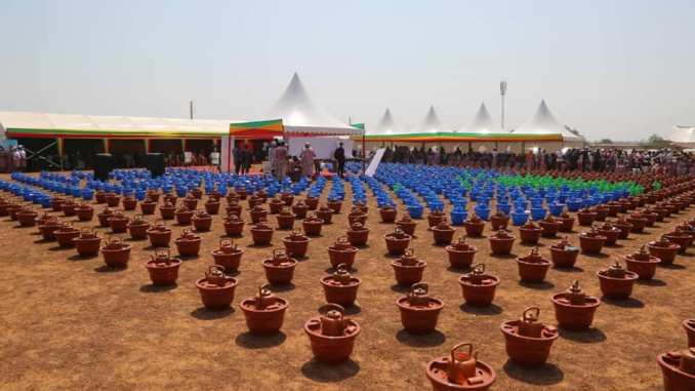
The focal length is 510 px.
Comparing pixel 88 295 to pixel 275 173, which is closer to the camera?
pixel 88 295

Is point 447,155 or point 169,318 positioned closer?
point 169,318

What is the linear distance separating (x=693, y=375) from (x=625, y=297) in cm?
349

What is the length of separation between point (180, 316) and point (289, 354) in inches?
74.7

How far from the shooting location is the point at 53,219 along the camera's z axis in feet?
37.9

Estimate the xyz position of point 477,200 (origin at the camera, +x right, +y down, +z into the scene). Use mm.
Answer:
(4658, 184, 18203)

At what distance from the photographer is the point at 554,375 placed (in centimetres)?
493

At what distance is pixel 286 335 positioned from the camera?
5.95 meters

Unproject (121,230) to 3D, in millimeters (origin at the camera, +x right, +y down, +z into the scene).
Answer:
(-5349, 825, 11992)

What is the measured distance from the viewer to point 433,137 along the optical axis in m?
41.1

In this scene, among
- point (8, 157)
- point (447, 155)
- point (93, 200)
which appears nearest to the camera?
point (93, 200)

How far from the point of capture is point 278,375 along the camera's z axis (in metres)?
4.96

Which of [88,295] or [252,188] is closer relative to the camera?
[88,295]

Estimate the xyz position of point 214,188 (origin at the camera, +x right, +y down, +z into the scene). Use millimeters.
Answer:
(-5333, -288, 20359)

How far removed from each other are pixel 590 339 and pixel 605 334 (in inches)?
11.9

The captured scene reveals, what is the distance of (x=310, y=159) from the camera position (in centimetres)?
2583

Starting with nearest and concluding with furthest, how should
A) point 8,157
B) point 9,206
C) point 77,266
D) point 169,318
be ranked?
point 169,318, point 77,266, point 9,206, point 8,157

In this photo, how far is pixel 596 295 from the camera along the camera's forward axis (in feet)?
24.6

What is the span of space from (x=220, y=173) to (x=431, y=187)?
11935 millimetres

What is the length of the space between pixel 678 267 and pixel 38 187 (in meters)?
24.4

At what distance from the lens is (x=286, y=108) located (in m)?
29.4

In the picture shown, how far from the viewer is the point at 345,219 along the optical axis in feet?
47.0

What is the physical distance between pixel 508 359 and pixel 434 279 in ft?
10.1
